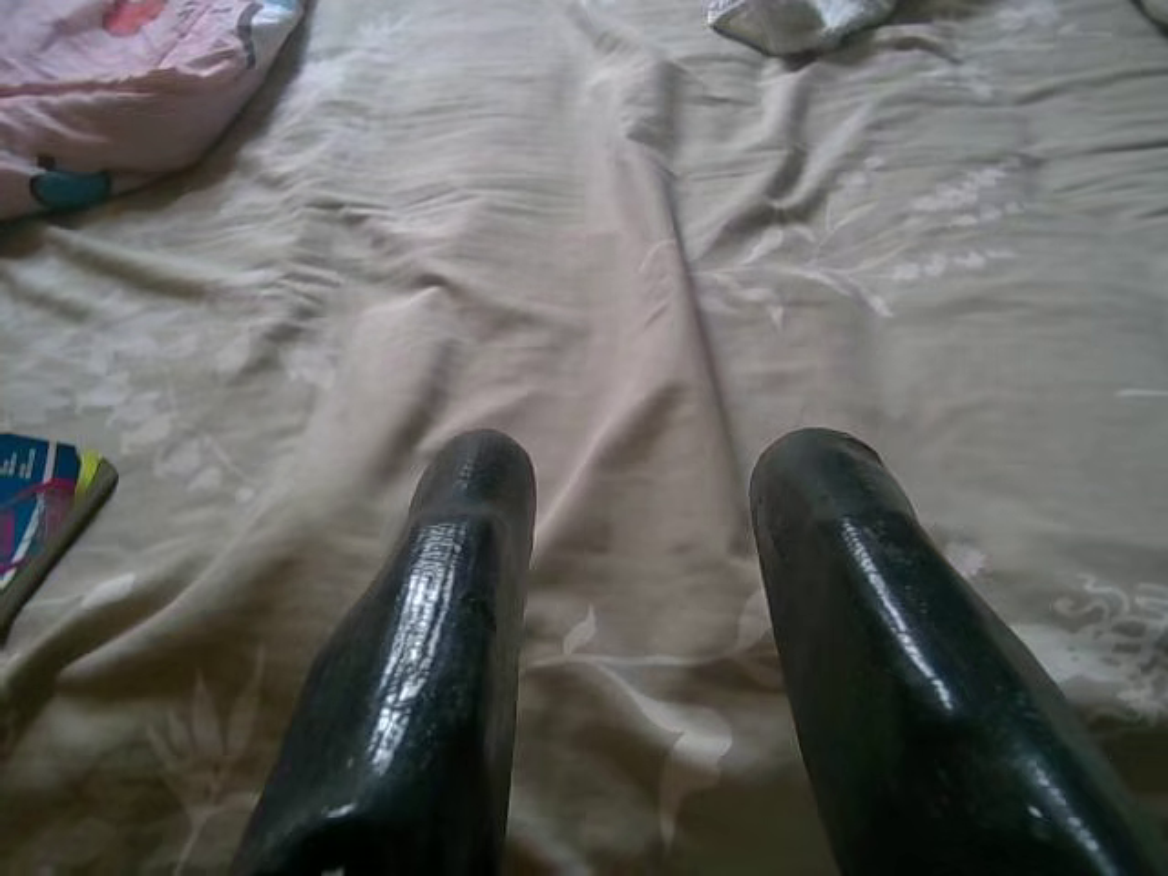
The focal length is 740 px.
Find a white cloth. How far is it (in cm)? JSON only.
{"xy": [785, 31], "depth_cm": 50.8}
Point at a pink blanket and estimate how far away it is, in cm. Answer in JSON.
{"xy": [119, 90], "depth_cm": 46.4}
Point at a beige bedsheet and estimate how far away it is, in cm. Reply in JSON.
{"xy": [610, 236], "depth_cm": 40.3}
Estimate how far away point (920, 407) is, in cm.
31.7
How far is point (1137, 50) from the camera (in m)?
0.466
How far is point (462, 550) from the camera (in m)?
0.069
